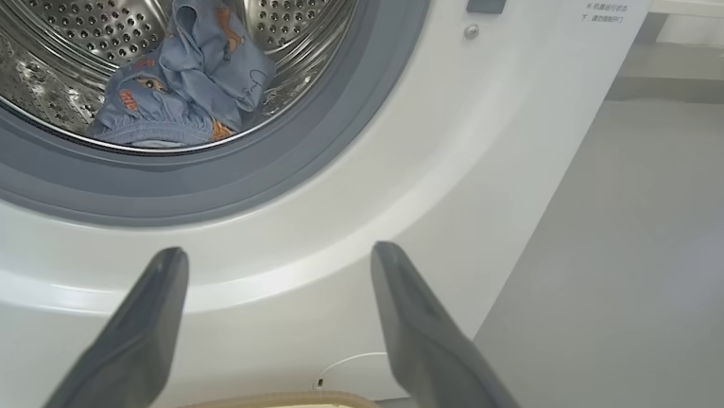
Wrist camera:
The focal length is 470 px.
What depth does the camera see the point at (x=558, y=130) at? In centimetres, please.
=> 30.8
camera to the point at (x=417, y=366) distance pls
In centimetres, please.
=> 7.9
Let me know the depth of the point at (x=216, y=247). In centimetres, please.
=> 32.8
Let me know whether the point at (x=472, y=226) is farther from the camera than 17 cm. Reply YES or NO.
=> YES
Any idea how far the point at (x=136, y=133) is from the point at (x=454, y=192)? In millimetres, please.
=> 257
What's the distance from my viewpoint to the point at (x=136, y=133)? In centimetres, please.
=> 36.1
